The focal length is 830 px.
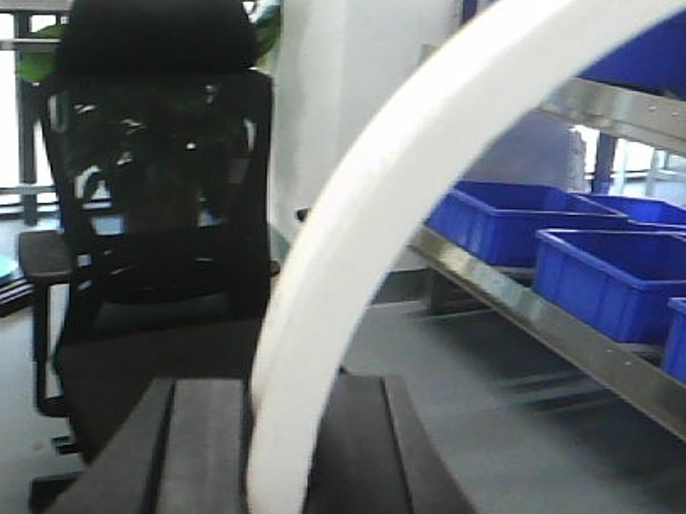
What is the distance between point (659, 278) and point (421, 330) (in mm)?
707

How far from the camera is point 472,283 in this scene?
2.258 m

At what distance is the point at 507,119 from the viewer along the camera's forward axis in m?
0.081

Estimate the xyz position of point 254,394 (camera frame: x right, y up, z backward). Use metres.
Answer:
(-0.010, -0.015, -0.093)

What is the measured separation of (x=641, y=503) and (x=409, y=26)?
53.36 inches

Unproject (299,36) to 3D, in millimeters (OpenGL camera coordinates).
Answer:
(-135, 711, -2645)

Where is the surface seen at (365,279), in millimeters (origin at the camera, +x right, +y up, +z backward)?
(2, -2, -83)

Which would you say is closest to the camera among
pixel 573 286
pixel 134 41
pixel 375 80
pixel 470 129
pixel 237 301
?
pixel 470 129

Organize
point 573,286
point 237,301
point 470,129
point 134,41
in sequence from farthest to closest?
point 573,286 > point 237,301 > point 134,41 > point 470,129

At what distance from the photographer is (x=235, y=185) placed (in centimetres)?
171.8

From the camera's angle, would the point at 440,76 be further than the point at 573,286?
No

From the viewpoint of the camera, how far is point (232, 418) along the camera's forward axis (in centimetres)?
9.3

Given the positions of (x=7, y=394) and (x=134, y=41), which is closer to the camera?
(x=134, y=41)

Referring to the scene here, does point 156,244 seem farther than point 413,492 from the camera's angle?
Yes

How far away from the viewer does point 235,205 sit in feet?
5.639

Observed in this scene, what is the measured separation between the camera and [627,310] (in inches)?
73.18

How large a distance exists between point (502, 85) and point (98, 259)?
5.285 feet

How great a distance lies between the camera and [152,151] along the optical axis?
1.648 metres

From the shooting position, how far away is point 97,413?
137.3cm

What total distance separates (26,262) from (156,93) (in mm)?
485

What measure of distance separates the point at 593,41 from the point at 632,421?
2345 mm

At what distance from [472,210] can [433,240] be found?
7.37 inches

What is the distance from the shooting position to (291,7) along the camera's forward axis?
8.813 ft
